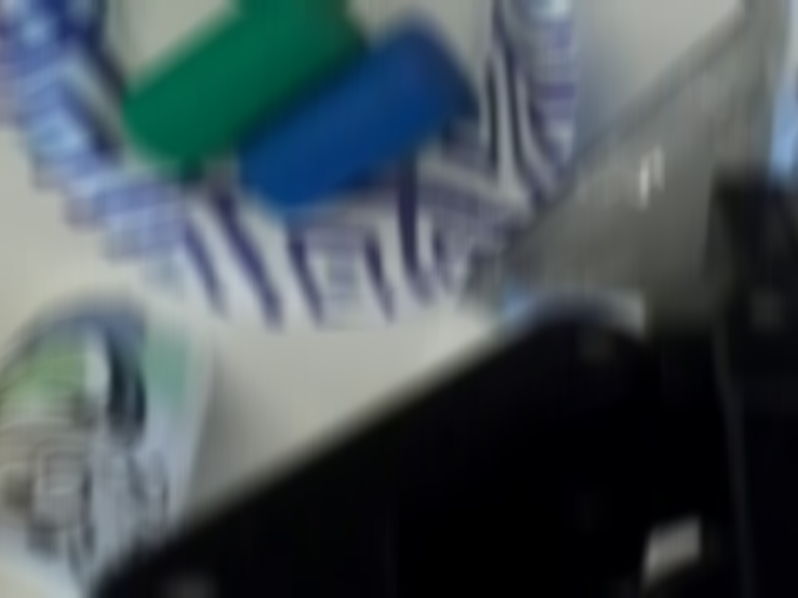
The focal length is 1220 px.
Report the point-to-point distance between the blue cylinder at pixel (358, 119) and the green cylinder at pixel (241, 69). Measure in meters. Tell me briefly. 0.03 metres or so.
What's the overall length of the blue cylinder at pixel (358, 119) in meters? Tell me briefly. Approximately 0.07 metres.
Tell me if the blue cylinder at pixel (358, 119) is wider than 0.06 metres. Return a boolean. False
